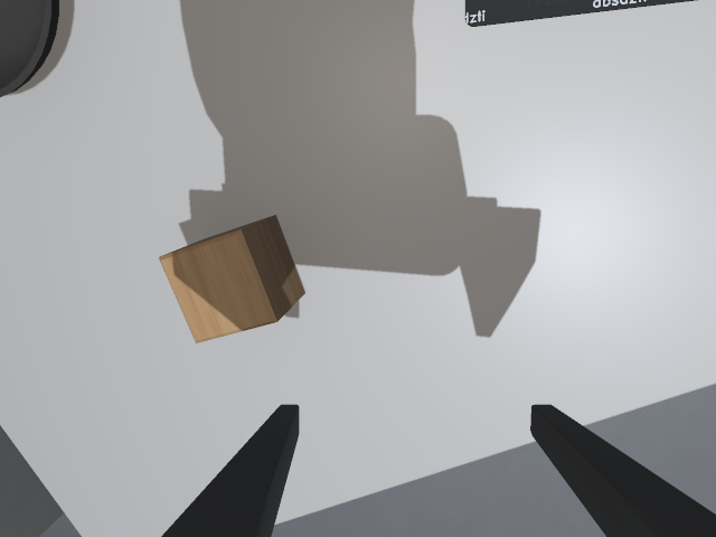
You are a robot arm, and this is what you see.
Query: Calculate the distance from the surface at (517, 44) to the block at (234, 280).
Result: 13.8cm
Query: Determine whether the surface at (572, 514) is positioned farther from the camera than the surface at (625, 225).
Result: yes
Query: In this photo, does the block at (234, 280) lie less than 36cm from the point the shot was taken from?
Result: yes
